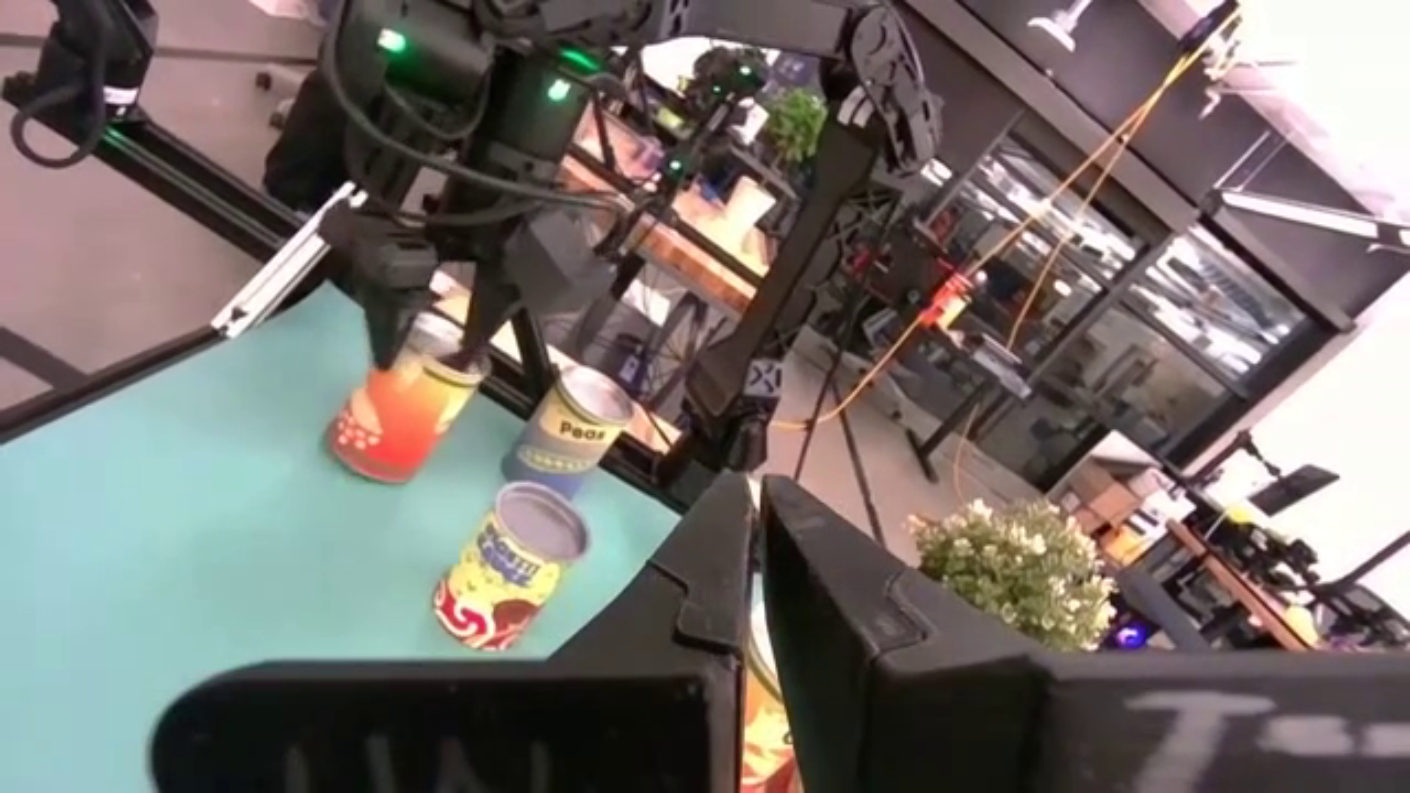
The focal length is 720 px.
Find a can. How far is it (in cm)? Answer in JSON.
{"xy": [525, 547], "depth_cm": 40.3}
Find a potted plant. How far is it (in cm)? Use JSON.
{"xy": [1010, 558], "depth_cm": 54.4}
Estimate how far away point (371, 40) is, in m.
0.338
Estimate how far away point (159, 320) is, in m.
1.653
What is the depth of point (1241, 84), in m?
3.587
